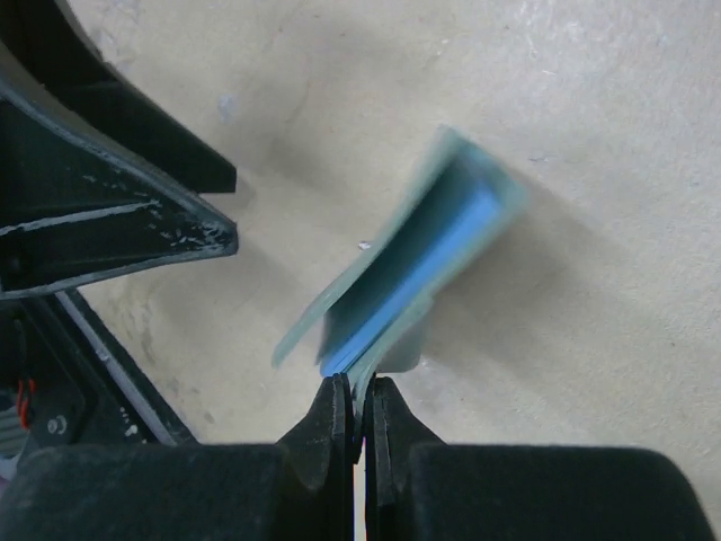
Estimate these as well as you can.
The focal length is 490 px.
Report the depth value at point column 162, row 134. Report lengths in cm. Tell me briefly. Measured from the camera, point column 162, row 134 is 23.3 cm away.
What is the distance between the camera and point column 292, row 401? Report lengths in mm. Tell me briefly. The distance between the lens and point column 292, row 401 is 265 mm.
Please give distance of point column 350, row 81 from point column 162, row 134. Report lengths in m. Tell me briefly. The Euclidean distance from point column 350, row 81 to point column 162, row 134 measures 0.096 m.
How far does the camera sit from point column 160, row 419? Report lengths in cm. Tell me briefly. From the viewpoint of this photo, point column 160, row 419 is 32.1 cm away.
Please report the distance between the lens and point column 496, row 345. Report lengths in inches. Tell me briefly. From the viewpoint of this photo, point column 496, row 345 is 8.2 in away.
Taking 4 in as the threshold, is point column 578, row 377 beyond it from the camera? yes
